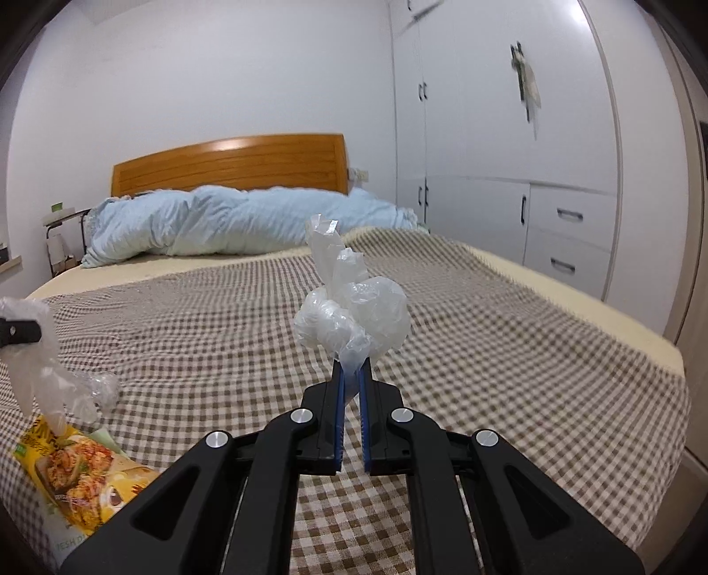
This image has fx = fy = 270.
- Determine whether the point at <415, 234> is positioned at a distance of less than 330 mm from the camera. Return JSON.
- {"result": false}
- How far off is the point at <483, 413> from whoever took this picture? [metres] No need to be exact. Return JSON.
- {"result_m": 0.21}
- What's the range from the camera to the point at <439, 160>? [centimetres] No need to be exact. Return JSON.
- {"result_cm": 148}
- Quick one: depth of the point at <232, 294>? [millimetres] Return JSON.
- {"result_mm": 471}
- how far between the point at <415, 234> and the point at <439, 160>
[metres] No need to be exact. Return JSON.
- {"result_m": 1.09}
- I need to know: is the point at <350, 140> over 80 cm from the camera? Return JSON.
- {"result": true}
